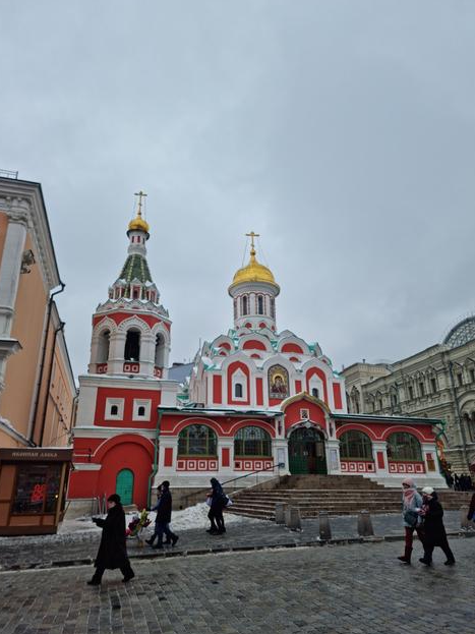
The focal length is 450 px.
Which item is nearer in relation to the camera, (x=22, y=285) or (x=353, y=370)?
(x=22, y=285)

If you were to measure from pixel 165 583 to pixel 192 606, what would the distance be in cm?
134

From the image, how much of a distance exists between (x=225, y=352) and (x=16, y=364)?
55.4ft

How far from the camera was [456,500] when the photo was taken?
20127mm

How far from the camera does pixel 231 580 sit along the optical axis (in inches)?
263

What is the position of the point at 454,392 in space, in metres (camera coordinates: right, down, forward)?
(17.68, 6.16, 36.48)

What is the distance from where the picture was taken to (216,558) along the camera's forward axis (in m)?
8.63

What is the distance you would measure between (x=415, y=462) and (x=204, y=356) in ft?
46.6

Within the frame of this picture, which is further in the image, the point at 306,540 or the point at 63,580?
the point at 306,540

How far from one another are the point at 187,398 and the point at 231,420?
33.5 feet

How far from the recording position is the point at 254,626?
4.69m

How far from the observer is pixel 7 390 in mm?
13958

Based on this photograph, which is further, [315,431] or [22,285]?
[315,431]

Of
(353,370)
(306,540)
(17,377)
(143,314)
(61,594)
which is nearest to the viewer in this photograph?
(61,594)

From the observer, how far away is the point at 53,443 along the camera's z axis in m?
27.2

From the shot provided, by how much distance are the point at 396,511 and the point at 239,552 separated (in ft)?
35.3

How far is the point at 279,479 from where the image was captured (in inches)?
879

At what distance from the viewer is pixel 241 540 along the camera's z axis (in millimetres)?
10575

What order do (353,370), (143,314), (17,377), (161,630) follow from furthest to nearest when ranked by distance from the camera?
(353,370), (143,314), (17,377), (161,630)

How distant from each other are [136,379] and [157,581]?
53.5 feet

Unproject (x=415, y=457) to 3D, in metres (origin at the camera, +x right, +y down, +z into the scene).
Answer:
(10.22, 8.07, 25.69)

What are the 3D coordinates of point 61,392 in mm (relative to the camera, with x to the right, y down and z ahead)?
(-11801, 5059, 30009)

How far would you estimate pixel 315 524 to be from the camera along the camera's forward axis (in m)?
13.6
